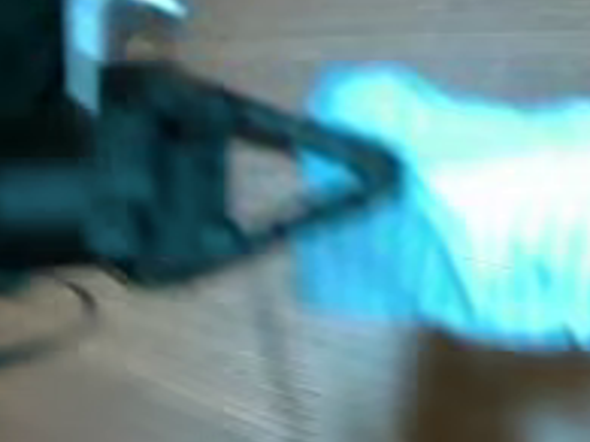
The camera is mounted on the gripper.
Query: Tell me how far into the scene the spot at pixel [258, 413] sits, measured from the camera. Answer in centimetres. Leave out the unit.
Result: 46.8
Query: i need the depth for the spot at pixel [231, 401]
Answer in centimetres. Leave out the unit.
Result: 48.1
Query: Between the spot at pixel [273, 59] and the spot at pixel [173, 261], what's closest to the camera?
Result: spot at pixel [173, 261]
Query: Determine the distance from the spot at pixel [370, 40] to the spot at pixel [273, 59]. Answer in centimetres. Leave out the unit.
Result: 6.7
